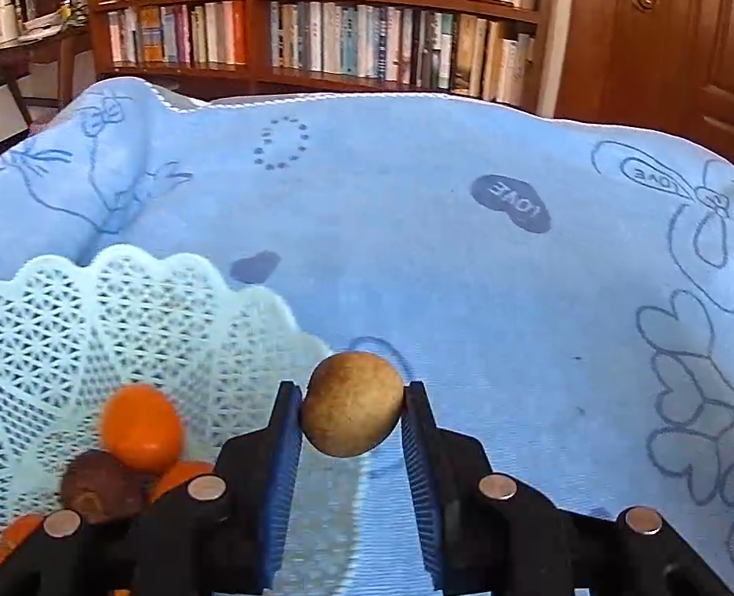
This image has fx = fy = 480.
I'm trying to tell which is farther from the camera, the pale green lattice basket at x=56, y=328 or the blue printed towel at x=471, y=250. the blue printed towel
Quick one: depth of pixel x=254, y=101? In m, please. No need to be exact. 0.46 meters
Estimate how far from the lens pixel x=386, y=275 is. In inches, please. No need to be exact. 12 inches
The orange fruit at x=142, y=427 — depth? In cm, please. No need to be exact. 17 centimeters
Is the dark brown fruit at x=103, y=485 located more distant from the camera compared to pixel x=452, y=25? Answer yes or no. no
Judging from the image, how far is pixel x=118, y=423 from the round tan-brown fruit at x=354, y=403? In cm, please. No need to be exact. 12 centimeters
